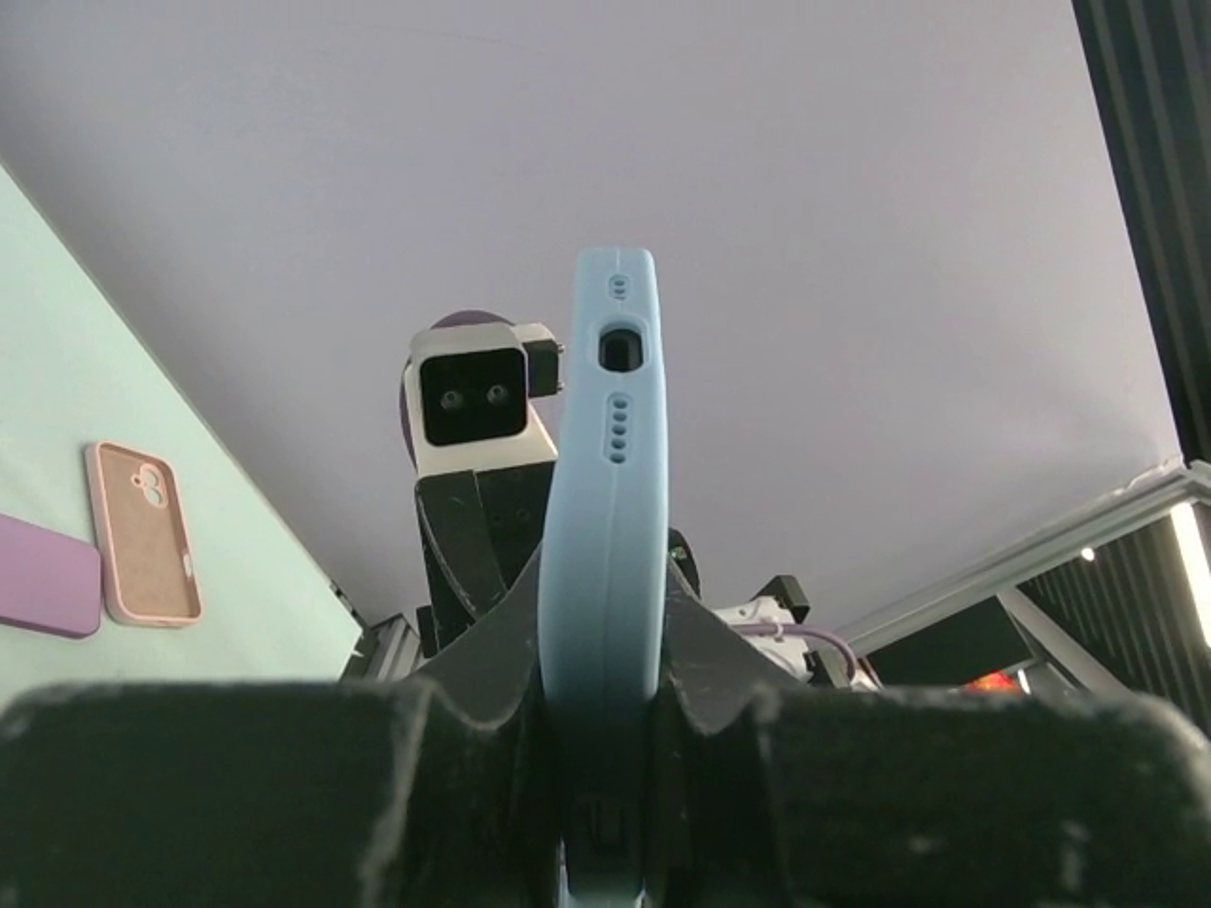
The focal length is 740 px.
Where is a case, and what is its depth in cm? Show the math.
Pixel: (602, 513)
Opposite edges: (541, 574), (664, 580)
Apparent size = sqrt((664 - 541)**2 + (580 - 574)**2) = 123 px
Real size ~ 1.3 cm
Depth = focal length * real size / apparent size = 740 * 1.3 / 123 = 7.8 cm
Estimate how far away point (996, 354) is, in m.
0.826
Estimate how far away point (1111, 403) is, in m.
0.861
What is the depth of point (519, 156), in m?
0.716
